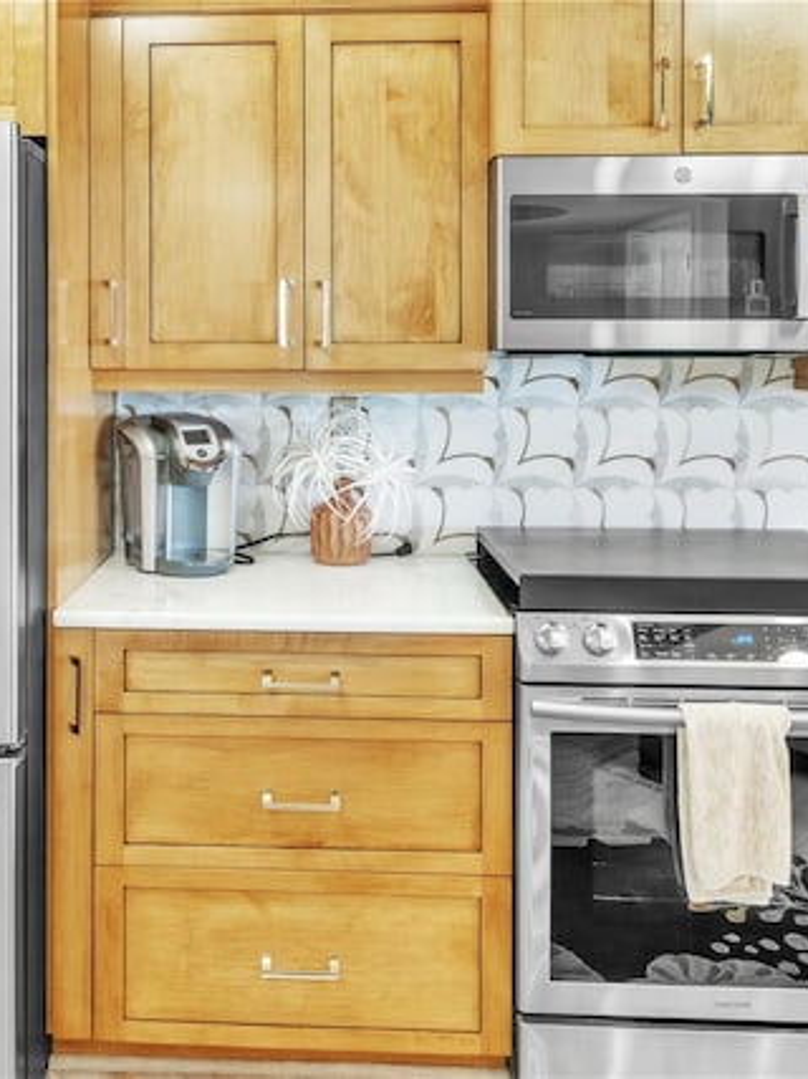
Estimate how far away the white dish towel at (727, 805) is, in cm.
205.3
